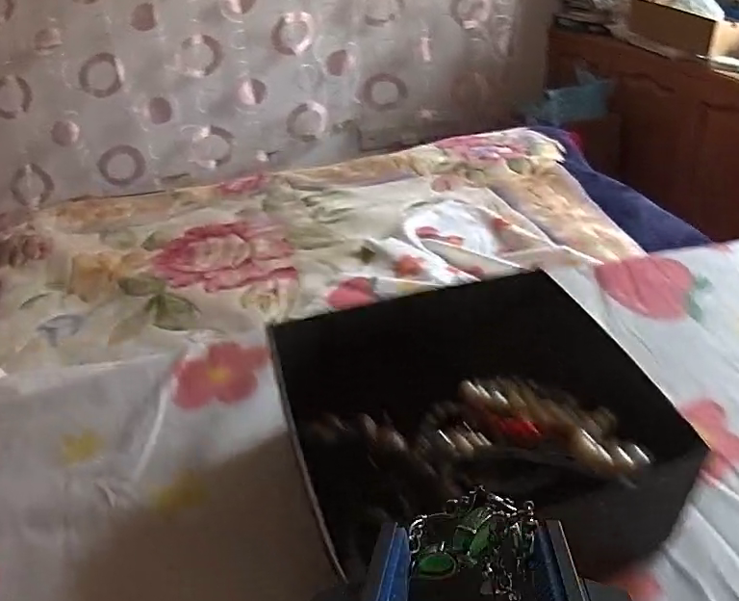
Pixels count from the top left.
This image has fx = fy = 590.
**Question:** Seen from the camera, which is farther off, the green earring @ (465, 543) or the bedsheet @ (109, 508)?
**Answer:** The bedsheet

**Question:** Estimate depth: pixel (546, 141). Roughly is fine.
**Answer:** 133 centimetres

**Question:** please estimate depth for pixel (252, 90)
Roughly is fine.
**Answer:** 189 centimetres

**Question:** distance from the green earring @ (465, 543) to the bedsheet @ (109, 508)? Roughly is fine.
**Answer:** 19 centimetres

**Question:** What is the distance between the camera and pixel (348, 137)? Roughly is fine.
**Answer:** 208 centimetres

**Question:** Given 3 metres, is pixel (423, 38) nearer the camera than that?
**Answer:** Yes

